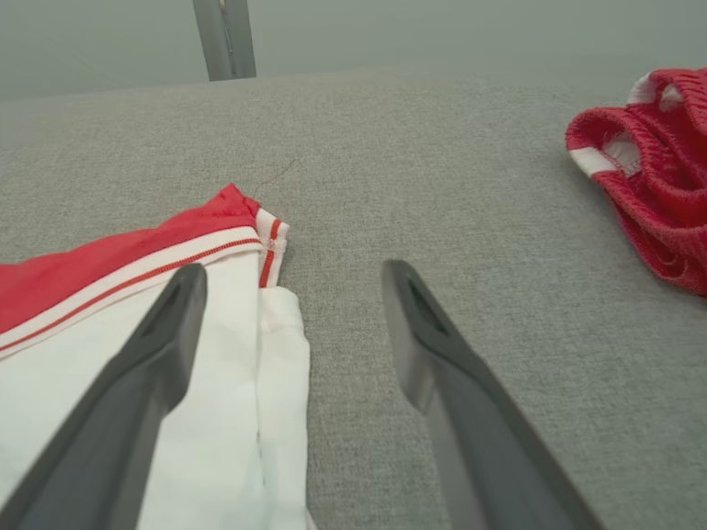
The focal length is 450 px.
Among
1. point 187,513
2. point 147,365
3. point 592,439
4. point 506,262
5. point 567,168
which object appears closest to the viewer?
point 147,365

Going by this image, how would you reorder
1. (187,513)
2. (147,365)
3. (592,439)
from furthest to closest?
(592,439) → (187,513) → (147,365)

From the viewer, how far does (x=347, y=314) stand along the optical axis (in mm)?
196

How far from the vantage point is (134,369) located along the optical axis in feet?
0.236

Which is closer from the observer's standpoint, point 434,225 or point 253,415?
point 253,415

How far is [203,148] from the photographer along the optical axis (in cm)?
28.1

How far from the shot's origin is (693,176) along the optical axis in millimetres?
227

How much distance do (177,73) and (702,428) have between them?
69.6 centimetres

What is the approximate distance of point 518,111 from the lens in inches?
12.64

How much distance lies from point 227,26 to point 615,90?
501 mm

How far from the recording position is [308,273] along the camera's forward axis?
209 millimetres

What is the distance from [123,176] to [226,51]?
46.8cm

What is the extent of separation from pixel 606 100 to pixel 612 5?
44.8cm

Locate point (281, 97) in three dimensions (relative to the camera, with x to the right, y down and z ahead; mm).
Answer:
(-54, -130, 341)

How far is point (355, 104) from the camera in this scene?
0.331 meters

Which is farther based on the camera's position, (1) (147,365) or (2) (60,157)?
(2) (60,157)

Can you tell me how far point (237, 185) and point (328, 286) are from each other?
0.299 ft

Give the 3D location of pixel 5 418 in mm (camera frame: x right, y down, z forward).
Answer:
(-117, 53, 139)

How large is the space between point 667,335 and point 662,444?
0.047 m

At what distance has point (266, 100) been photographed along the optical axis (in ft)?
1.110

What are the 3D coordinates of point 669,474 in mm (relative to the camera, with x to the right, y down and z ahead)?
(101, 68, 165)

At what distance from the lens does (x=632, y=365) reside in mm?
190
